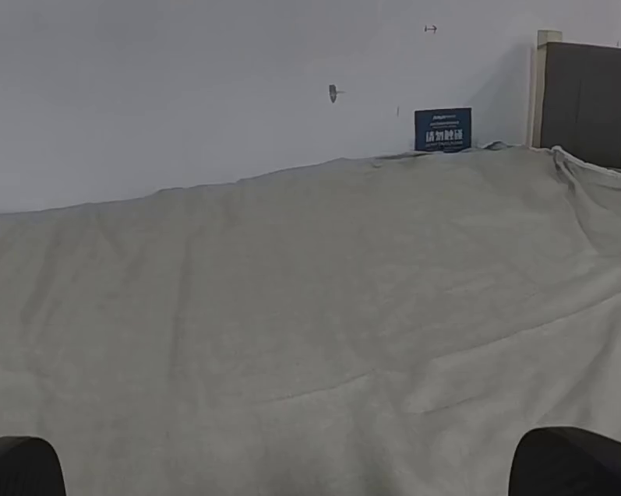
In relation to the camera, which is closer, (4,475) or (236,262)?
(4,475)

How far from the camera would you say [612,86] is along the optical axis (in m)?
0.81

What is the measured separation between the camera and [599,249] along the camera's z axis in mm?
586

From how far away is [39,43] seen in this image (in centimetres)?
83.8

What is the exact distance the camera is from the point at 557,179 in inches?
33.16

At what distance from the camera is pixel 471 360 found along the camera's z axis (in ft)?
1.40

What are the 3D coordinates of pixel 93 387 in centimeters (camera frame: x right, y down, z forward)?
(-22.1, 14.6, 40.9)

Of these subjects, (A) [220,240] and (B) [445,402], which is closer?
(B) [445,402]

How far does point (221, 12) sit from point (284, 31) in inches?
6.15

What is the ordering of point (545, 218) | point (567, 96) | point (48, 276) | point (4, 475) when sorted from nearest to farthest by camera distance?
point (4, 475)
point (48, 276)
point (545, 218)
point (567, 96)

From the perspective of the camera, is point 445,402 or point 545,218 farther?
point 545,218

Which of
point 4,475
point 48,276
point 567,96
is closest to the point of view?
point 4,475

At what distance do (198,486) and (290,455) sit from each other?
79 millimetres

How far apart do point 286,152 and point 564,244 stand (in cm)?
69.9

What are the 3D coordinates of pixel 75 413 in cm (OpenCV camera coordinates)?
(-22.6, 16.4, 37.4)

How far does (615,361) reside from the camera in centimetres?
39.4

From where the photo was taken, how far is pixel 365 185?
0.90 m

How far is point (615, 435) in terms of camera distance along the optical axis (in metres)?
0.32

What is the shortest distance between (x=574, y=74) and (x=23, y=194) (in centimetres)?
142.6

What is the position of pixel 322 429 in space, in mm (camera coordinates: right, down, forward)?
(11, 158, 366)

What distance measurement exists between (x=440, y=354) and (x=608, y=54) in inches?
33.75

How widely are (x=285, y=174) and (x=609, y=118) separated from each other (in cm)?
77.0

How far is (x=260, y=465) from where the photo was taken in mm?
334
